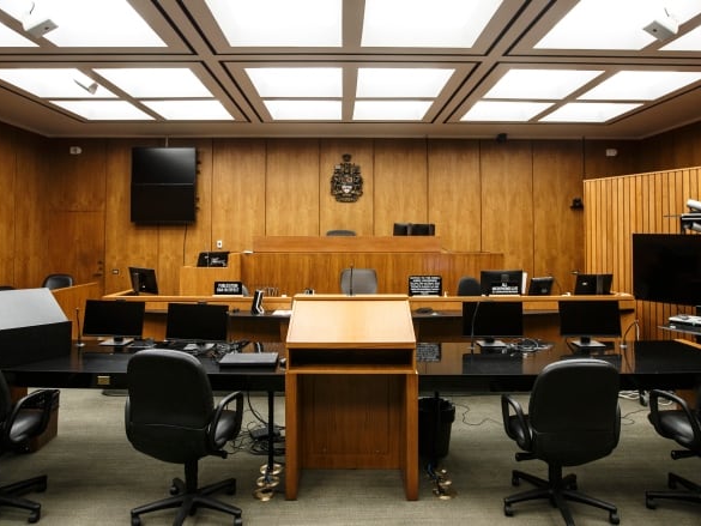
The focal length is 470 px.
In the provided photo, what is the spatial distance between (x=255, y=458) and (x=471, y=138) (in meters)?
6.93

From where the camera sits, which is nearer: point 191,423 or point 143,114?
point 191,423

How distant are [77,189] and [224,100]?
4242mm

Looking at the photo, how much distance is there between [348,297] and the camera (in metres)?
3.25

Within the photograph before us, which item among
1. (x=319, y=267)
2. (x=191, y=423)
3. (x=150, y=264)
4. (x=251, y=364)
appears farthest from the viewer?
(x=150, y=264)

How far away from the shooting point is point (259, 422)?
4.25 metres

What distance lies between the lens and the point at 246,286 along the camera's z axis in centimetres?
602

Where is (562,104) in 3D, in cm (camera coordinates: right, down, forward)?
(285, -213, 639)

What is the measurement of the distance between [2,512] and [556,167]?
892 cm

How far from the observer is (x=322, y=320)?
3.02m

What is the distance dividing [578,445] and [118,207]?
840cm

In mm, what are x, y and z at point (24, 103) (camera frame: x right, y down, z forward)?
(-4532, -2215, 6494)

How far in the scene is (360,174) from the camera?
8.62 m

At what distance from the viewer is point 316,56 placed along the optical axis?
459cm

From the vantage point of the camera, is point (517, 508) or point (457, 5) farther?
point (457, 5)

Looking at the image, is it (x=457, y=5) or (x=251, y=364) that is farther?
(x=457, y=5)

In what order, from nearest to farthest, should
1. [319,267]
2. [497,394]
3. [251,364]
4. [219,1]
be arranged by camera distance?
[251,364]
[219,1]
[497,394]
[319,267]

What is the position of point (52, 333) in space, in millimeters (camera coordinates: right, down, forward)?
(-2137, 506, 3348)

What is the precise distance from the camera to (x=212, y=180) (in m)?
8.62

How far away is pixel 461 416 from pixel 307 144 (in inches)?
229

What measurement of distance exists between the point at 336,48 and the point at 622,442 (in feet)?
13.8

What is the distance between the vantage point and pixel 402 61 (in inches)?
185

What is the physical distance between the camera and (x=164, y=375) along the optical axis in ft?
8.00
